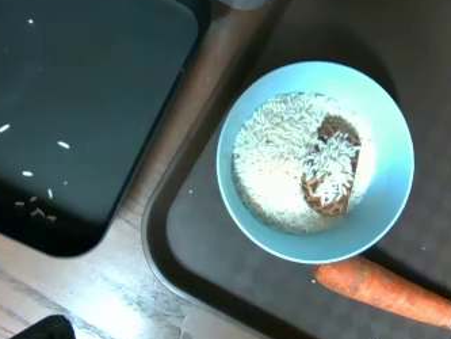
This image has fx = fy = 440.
Does a rightward nudge carry the carrot away from the centre or toward the centre of the image?
A: away from the centre
B: toward the centre
A: away from the centre
Which side should I shove the carrot from, right or left, so it slides out of the frame across the more distant side edge?
A: right
B: left
A: right
To put the light-blue bowl at column 321, row 77 at the image centre by turning the camera, should the camera turn left or right?
A: right
B: left
A: right
Is the right half of the image free of the part of the light-blue bowl at column 321, row 77?
A: no
B: yes
A: no
